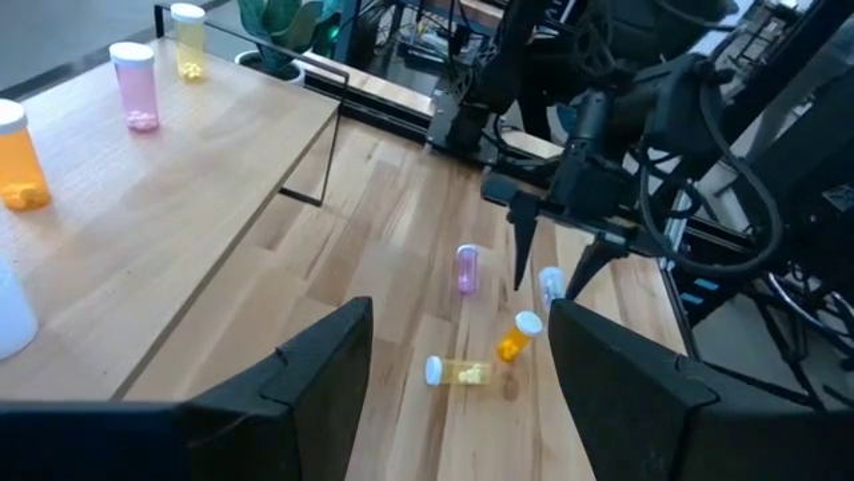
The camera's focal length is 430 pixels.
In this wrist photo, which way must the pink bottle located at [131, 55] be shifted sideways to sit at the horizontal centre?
Right.

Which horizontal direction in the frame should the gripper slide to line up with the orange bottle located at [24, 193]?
Left.

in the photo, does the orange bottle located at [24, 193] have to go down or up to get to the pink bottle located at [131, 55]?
Up.

